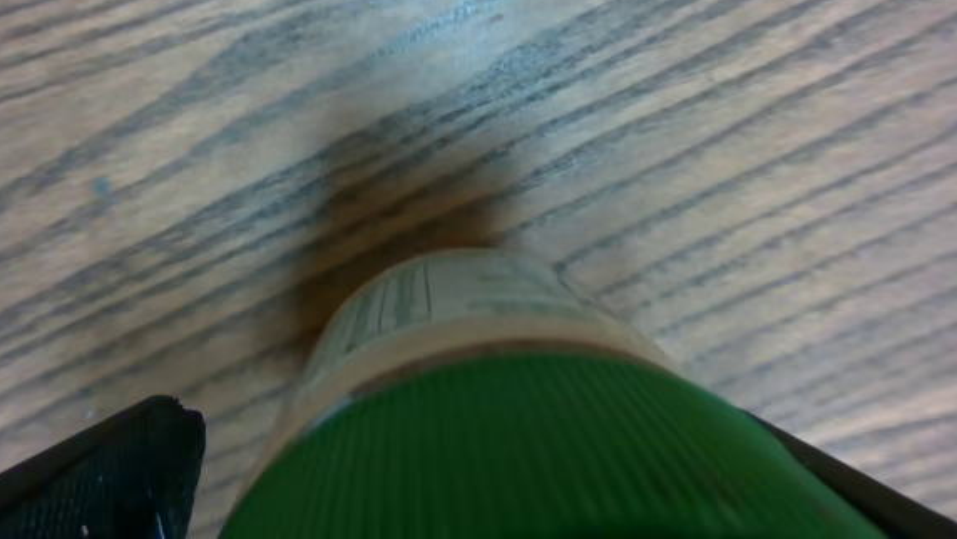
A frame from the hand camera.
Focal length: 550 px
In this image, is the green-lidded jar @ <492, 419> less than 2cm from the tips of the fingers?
No.
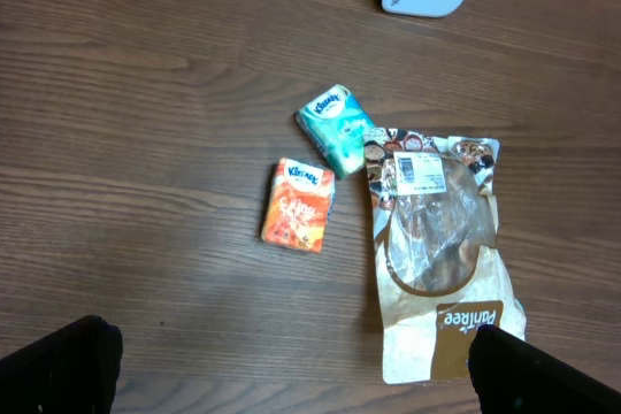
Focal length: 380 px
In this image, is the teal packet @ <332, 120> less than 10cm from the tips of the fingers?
No.
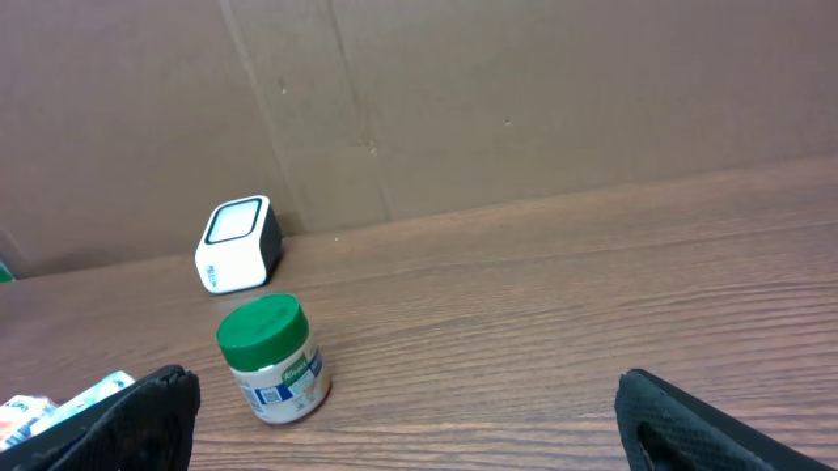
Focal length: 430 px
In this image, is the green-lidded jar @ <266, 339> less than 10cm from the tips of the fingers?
No.
